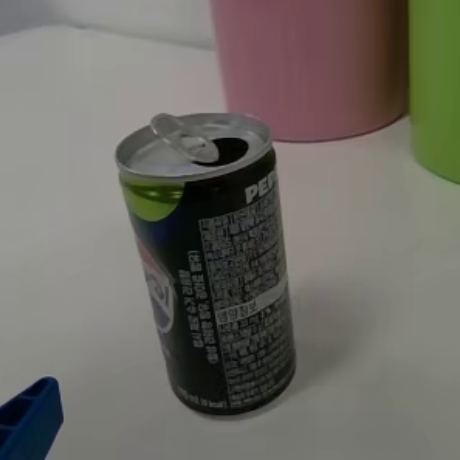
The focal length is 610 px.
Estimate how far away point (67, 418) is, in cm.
23.5
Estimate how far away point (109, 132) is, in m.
0.50
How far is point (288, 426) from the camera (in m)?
0.22
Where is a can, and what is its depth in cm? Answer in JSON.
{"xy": [205, 217], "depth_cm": 18.6}
